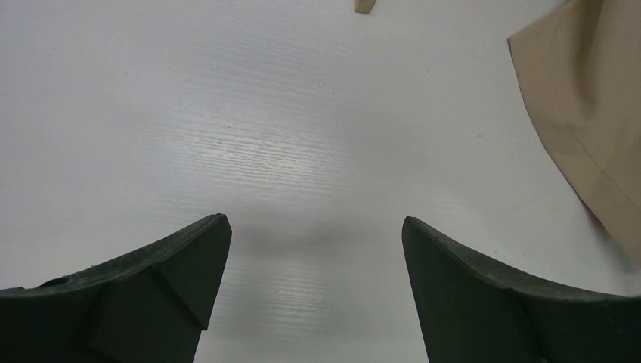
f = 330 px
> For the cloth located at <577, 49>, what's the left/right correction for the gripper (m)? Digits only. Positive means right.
+0.229
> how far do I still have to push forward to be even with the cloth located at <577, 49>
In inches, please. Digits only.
7.8
